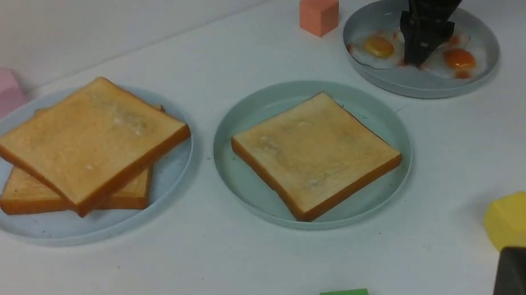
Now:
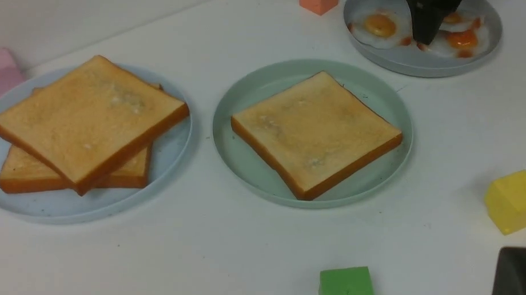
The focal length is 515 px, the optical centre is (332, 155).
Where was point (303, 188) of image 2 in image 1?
[303, 209]
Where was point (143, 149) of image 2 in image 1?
[144, 170]
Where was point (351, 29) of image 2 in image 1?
[351, 51]
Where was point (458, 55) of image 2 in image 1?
[456, 75]
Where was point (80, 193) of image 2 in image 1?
[81, 214]
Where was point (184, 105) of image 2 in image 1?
[186, 126]
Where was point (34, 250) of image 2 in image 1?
[34, 272]
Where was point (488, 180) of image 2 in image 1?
[487, 200]
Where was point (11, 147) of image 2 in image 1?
[13, 168]
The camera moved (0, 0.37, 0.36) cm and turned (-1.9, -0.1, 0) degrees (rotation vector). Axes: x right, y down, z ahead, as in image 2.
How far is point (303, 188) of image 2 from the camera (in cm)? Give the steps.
In image 1: (303, 209)
Lens distortion: small
Without the rotation = (303, 209) rotated by (1.9, 0.1, 0) degrees = (304, 192)
Shift in y = 192 - 188 = 4 px, too small to triangulate
Depth ≈ 42.1 cm
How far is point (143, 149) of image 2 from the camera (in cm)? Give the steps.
In image 1: (144, 170)
Lens distortion: small
Without the rotation = (144, 170) rotated by (1.9, 0.1, 0) degrees = (145, 153)
Shift in y = 153 - 149 = 4 px, too small to triangulate
Depth ≈ 43.6 cm
